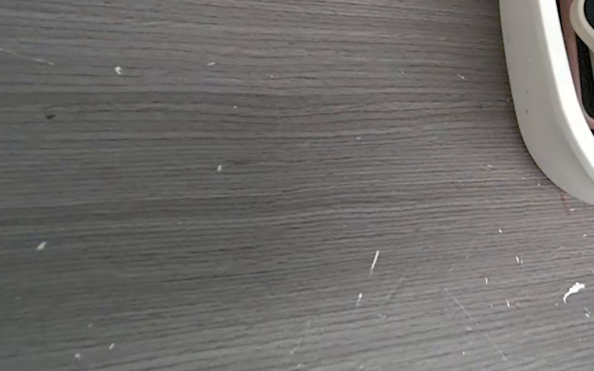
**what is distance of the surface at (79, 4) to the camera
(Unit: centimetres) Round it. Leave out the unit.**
25

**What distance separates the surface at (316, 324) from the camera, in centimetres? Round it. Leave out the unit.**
24

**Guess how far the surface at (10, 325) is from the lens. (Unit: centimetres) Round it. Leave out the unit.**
23

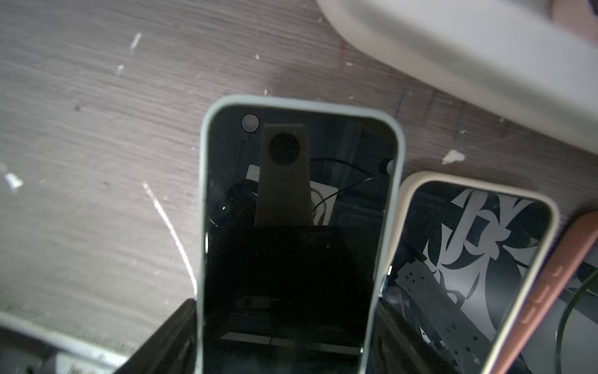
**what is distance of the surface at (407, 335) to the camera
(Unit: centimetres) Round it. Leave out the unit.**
7

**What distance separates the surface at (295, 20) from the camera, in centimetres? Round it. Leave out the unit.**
10

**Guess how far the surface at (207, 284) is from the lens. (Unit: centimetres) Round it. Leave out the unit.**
8

